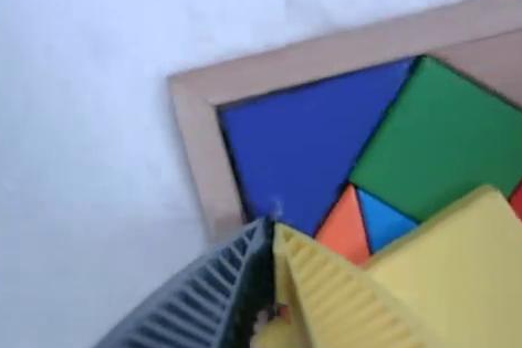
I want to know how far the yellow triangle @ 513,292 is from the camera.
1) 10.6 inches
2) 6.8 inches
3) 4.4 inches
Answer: 3
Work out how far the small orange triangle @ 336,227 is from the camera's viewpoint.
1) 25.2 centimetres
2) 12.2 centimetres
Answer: 2
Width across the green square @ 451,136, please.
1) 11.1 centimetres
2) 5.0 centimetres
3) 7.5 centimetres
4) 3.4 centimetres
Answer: 4
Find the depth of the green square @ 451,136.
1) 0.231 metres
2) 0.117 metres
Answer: 2
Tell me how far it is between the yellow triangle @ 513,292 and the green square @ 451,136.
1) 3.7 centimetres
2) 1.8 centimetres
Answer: 1
